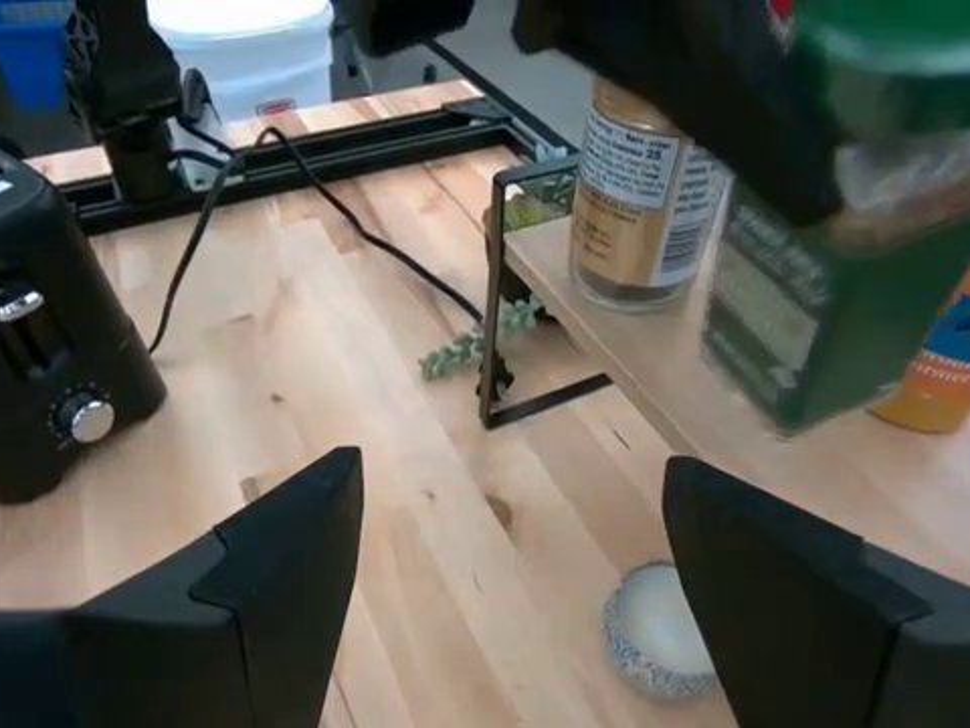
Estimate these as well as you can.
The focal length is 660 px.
Input: If a marble started at the small round jar at (655, 619) and rolled straight toward the left edge of the photo, would it cross the photo's centre line?
Output: yes
Input: A horizontal line sweeps up the photo from the bottom edge. Which of the small round jar at (655, 619) or the blue-labelled jar at (645, 183) does it touch first?
Output: the small round jar
Input: Which direction, right or left, in the camera's frame, would you tell someone to slide the blue-labelled jar at (645, 183) so it sits level with the gripper side to side?
Output: left
